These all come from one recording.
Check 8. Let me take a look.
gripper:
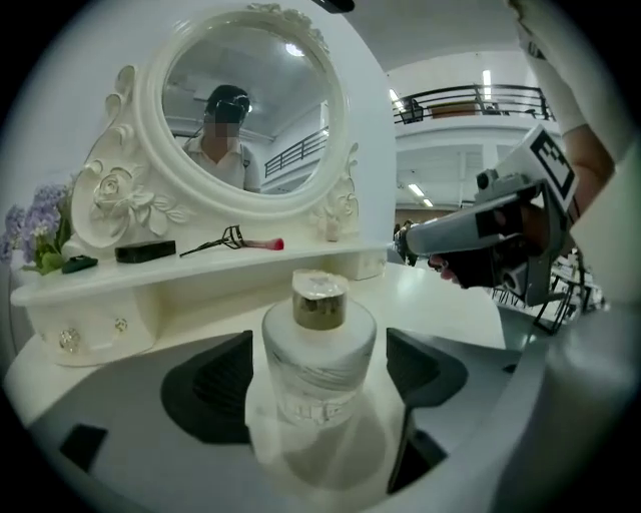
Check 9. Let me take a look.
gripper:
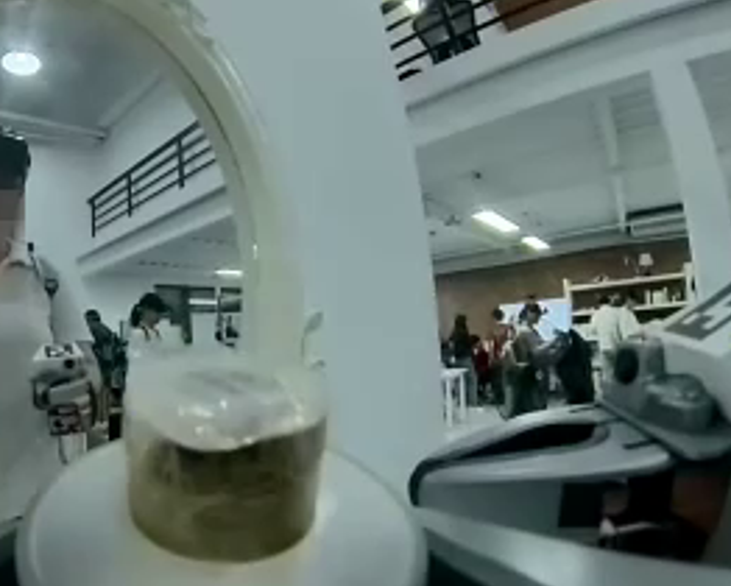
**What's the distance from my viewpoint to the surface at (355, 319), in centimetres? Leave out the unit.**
63.4

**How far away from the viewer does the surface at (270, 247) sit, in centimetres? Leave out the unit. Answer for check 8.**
20.5

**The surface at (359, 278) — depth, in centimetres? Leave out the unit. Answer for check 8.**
35.7

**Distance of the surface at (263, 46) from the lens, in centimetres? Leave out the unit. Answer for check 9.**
54.1

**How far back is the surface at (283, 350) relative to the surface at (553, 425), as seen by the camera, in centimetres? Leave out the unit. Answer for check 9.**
26.4

